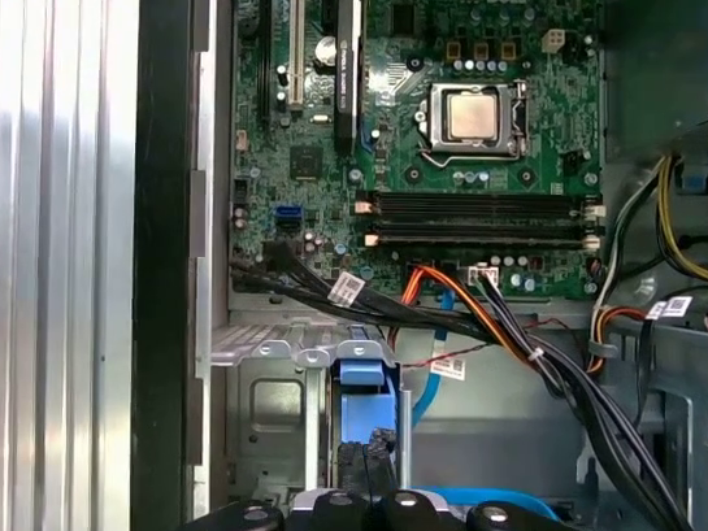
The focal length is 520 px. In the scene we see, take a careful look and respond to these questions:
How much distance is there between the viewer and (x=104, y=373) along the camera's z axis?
34.8cm

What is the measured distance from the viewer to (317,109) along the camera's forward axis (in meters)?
0.337

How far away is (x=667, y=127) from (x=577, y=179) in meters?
0.063

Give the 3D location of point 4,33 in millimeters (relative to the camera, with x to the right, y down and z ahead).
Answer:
(-245, -164, 347)

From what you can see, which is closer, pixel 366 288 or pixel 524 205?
pixel 366 288

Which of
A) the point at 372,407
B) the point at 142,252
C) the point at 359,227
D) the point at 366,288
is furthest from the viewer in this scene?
the point at 359,227

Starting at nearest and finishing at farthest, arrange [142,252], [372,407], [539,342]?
[142,252] → [372,407] → [539,342]

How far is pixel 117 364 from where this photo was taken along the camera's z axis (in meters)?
0.349

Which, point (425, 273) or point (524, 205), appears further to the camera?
point (524, 205)

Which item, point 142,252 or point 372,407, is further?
point 372,407

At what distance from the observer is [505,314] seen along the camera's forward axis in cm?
29.5

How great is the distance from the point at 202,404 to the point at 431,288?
176mm

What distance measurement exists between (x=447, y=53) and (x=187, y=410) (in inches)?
10.77

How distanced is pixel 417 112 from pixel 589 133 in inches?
4.57

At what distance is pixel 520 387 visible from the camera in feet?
1.189

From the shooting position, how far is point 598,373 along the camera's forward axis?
0.320 m

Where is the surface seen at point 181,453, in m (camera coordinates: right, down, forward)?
(-0.061, 0.067, 0.180)

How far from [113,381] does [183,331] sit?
208mm

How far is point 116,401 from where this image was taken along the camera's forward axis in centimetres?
34.8

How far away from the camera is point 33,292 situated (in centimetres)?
34.7

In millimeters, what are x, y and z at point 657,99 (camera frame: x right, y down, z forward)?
(176, -96, 303)

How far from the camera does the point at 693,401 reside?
258 mm

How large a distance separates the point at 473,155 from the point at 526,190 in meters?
0.043
